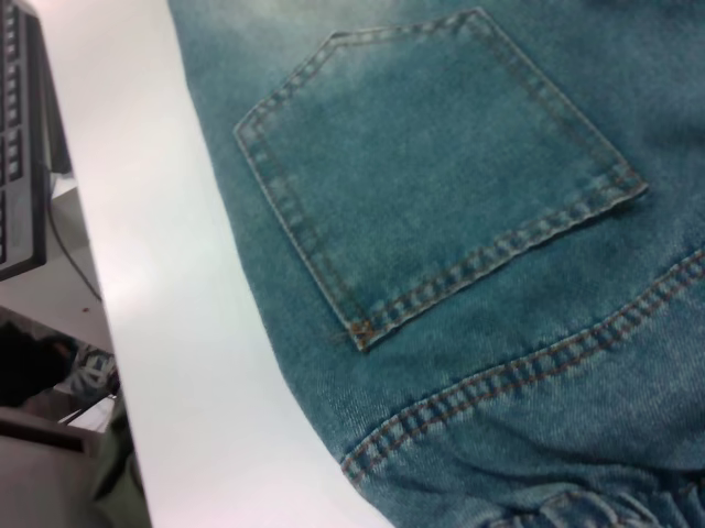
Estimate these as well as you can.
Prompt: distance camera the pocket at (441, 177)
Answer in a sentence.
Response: Seen from the camera, the pocket at (441, 177) lies at a depth of 0.265 meters.

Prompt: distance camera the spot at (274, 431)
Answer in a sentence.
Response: Seen from the camera, the spot at (274, 431) lies at a depth of 0.260 meters.

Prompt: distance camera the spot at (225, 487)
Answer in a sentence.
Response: Seen from the camera, the spot at (225, 487) lies at a depth of 0.258 meters.

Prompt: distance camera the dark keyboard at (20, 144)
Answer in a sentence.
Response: Seen from the camera, the dark keyboard at (20, 144) lies at a depth of 0.695 meters.

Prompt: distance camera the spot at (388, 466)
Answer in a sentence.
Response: Seen from the camera, the spot at (388, 466) lies at a depth of 0.223 meters.

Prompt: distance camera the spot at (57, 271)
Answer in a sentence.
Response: Seen from the camera, the spot at (57, 271) lies at a depth of 0.844 meters.

